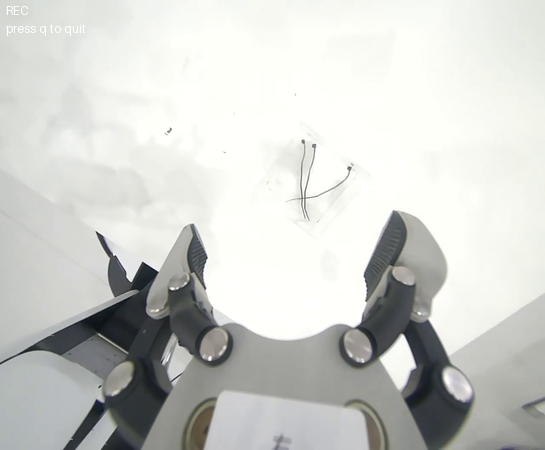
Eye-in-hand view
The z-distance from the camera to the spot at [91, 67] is 0.24 m.
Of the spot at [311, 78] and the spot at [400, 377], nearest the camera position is the spot at [311, 78].
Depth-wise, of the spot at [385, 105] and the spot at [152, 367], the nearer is the spot at [152, 367].
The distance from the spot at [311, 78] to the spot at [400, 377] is 0.46 m.
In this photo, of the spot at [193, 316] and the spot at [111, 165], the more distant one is the spot at [111, 165].
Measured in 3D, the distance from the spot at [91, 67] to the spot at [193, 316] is 0.35 m.
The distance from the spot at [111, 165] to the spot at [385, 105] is 0.37 m.
